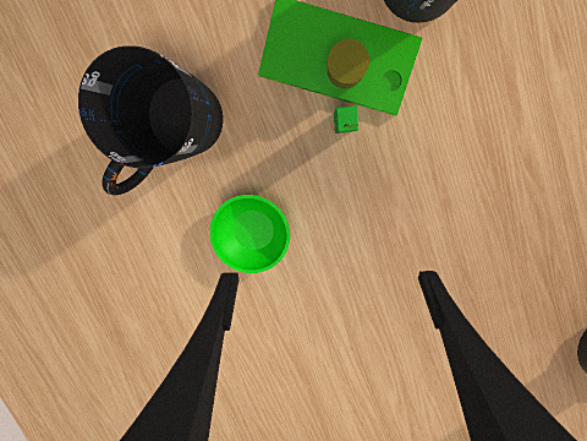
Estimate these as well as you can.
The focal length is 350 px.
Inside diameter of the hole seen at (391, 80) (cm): 1.8
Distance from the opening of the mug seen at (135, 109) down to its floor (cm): 9.5
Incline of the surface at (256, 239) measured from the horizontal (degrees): 0
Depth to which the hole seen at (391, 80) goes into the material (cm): 0.5
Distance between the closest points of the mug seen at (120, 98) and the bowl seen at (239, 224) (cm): 5.1
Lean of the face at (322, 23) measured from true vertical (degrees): 90
